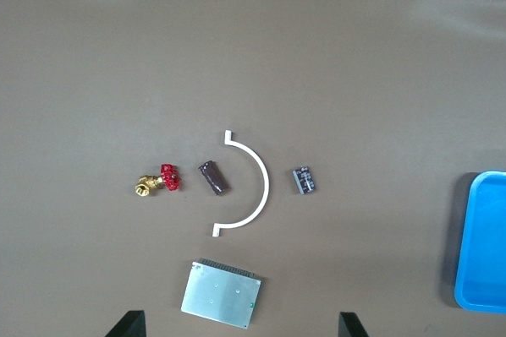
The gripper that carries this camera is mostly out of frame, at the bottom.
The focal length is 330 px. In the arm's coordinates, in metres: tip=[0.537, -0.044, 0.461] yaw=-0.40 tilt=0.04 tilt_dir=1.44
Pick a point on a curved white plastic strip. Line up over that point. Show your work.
Curved white plastic strip: pixel (217, 227)
Spot straight below the gripper: (260, 225)
Offset right in the picture ≈ -0.077 m
Offset up in the picture ≈ 0.001 m
Picture right, in the arm's axes = (cos(yaw), sin(yaw)) = (cos(-0.40), sin(-0.40)) = (0.921, -0.389)
Picture up, in the arm's axes = (-sin(yaw), cos(yaw)) = (0.389, 0.921)
Move = offset right · picture right + offset up · picture up = -0.077 · (0.921, -0.389) + 0.001 · (0.389, 0.921) = (-0.071, 0.031) m
Goal = tip + move = (0.537, -0.044) + (-0.071, 0.031) = (0.466, -0.013) m
Distance to move = √((-0.071)² + 0.031²) = 0.077 m
Lined up to begin with (within 0.02 m)? 0.077 ≥ 0.02, so no
